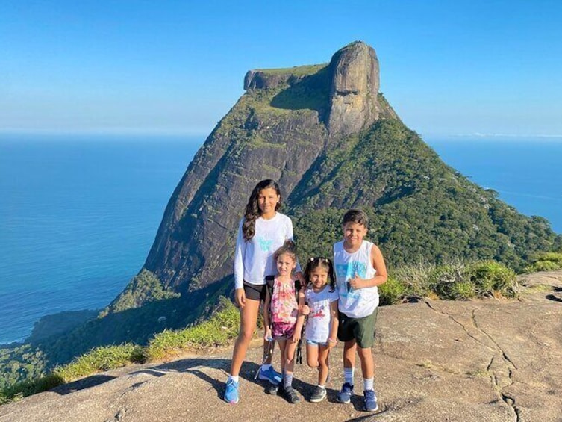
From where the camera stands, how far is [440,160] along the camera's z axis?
198ft

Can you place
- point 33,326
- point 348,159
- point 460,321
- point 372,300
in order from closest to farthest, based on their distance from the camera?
1. point 372,300
2. point 460,321
3. point 33,326
4. point 348,159

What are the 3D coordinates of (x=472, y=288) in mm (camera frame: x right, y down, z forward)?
(2838, 1147, 6417)

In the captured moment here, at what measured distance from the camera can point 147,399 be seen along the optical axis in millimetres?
3491

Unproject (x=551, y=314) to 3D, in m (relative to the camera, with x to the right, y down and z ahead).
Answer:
(3.52, 1.34, 5.64)

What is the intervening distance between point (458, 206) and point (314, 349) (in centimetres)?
4638

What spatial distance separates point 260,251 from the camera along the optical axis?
147 inches

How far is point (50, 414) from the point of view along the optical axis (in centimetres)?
344

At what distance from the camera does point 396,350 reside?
4.69m

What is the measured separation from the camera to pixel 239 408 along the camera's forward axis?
11.2 feet

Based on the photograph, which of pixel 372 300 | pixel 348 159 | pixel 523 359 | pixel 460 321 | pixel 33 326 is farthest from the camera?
pixel 348 159

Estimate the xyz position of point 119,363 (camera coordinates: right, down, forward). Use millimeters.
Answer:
(-2039, 1917, 5523)

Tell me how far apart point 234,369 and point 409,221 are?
42.0m

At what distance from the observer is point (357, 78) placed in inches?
2875

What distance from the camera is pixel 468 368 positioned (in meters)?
4.30

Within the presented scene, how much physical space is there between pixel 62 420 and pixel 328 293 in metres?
2.27

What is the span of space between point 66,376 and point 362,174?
198 ft

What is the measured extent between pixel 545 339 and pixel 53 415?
5.09m

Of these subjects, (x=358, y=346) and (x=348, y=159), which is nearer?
(x=358, y=346)

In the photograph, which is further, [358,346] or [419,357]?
[419,357]

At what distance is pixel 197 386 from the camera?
3.69m

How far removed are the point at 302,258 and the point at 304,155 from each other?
4196 cm

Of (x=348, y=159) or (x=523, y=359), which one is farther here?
(x=348, y=159)
